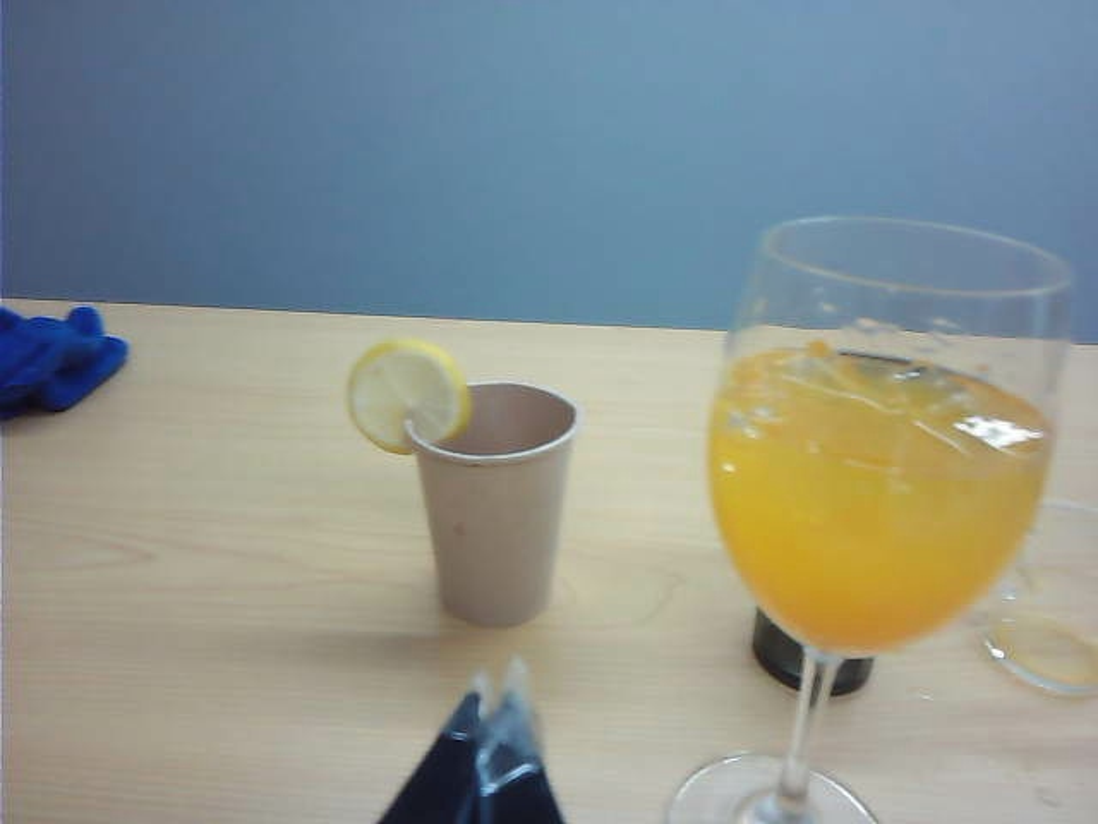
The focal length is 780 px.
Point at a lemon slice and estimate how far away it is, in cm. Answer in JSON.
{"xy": [409, 392], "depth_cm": 33.1}
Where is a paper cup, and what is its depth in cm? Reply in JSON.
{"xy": [500, 502], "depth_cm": 31.3}
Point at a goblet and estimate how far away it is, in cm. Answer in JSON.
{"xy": [879, 498], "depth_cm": 16.1}
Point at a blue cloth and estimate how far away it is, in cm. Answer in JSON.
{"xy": [52, 356], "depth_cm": 51.3}
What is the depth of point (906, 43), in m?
0.613
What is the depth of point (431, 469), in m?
0.313
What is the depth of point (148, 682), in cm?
31.6
